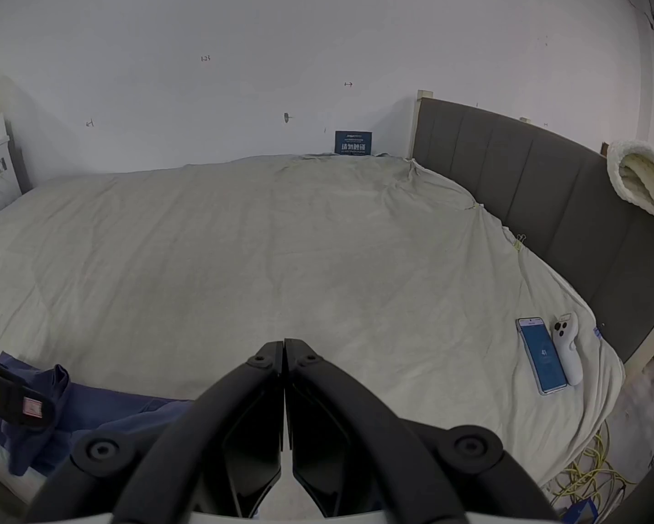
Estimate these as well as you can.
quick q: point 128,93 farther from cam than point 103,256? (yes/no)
Yes
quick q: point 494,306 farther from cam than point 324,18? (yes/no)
No
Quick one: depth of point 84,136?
77.8 centimeters
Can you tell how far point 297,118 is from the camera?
100.8 centimeters
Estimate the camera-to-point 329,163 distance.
98.4 centimeters
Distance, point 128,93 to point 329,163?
97.0 centimeters
